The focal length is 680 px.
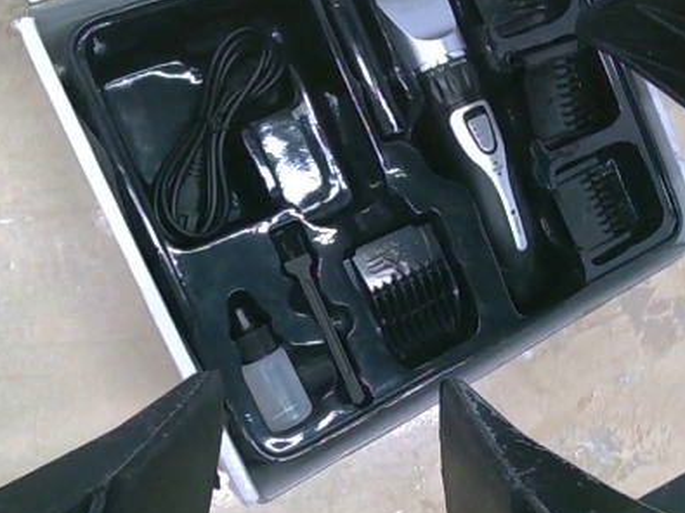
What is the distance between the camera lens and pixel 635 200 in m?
0.353

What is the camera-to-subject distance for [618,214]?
34.9cm

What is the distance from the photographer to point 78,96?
0.265 m

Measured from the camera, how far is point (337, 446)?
0.916 feet

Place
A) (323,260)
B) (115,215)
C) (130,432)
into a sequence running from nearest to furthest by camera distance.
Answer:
(130,432)
(115,215)
(323,260)

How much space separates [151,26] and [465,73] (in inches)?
5.61

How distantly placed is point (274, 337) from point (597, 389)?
214 millimetres

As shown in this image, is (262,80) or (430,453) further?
(430,453)

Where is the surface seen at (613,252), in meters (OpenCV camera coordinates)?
(0.140, -0.002, 0.344)

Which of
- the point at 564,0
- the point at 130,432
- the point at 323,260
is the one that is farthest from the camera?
the point at 564,0

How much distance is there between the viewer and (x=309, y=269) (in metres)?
0.289

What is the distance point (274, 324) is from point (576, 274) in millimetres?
156

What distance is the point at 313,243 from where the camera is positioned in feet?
0.953

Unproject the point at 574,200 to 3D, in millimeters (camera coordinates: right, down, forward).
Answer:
(119, -29, 342)

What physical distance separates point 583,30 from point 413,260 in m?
0.128

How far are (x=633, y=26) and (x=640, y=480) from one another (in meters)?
0.264

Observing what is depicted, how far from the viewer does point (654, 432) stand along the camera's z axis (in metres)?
0.400

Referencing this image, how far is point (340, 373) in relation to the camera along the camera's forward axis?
28.6 centimetres

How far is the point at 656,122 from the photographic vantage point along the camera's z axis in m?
0.346

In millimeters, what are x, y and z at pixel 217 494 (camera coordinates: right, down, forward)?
(-59, 113, 318)

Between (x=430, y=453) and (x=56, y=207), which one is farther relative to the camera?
(x=430, y=453)

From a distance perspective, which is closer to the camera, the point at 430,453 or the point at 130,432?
the point at 130,432

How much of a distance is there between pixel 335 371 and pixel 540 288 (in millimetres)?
114
